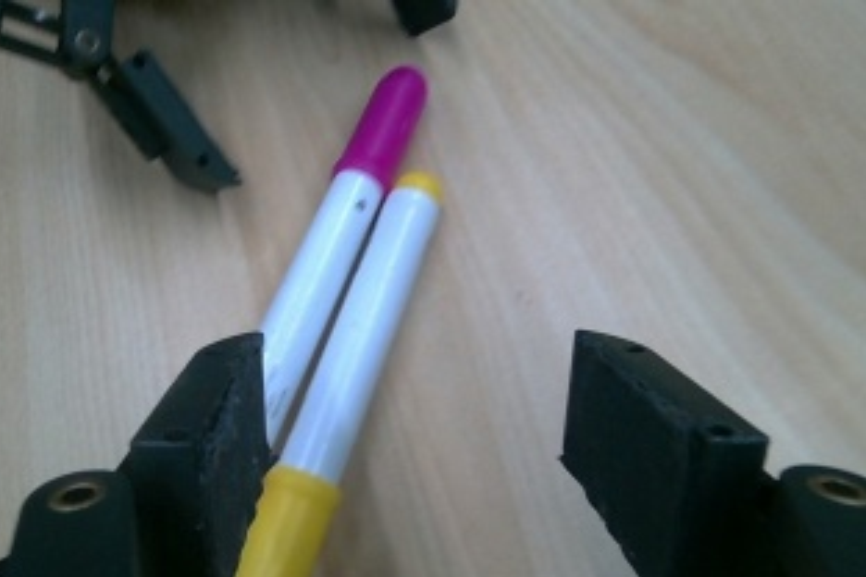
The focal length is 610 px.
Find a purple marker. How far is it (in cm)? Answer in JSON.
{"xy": [298, 314], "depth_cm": 14.5}
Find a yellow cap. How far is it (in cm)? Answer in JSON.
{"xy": [420, 181], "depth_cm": 16.3}
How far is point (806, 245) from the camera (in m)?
0.174
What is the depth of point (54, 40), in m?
0.149
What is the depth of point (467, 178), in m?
0.182
